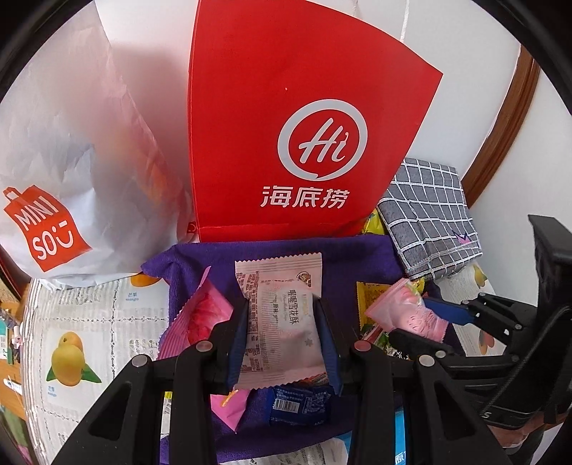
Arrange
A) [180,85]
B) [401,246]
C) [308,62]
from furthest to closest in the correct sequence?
1. [401,246]
2. [180,85]
3. [308,62]

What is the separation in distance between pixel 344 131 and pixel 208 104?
11.3cm

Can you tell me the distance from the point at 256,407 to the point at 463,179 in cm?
72.7

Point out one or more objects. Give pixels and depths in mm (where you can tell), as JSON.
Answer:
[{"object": "folded grey checked cloth", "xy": [429, 222], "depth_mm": 315}, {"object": "red paper bag", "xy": [286, 125], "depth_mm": 152}, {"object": "fruit-print table cover", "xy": [89, 322]}, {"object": "white Miniso bag", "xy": [72, 179]}, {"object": "purple cloth", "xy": [358, 258], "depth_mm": 290}]

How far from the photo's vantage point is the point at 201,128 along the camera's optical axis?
0.449 feet

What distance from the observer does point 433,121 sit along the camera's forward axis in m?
0.294

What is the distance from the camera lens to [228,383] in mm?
65

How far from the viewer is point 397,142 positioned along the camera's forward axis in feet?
0.620

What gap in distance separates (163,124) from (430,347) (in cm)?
33.8

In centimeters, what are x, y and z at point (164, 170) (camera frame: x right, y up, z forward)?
(-12.1, 8.1, 19.4)

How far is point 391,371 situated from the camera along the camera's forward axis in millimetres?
66

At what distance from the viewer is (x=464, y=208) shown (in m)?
0.400

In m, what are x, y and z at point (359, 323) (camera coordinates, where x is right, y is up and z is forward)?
(0.092, -0.089, 0.238)

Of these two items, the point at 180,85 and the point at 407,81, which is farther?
the point at 180,85

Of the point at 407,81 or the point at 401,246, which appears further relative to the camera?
the point at 401,246

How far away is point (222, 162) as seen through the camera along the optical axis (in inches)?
6.57

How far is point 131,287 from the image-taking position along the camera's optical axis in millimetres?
208

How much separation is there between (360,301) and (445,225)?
0.257 meters
